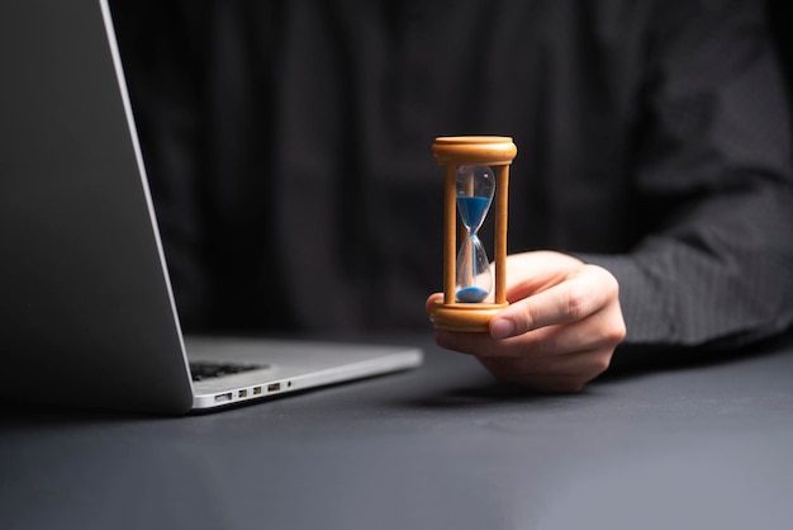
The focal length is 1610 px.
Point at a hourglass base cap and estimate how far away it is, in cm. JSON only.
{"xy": [464, 316], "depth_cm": 86.7}
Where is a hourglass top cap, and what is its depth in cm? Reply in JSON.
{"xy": [474, 150], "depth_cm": 85.8}
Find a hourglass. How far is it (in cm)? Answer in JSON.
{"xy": [473, 209], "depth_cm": 87.5}
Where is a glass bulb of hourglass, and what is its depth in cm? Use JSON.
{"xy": [471, 244], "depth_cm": 88.8}
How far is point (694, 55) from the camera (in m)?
1.218
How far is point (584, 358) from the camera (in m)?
0.916
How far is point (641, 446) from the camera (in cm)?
80.1
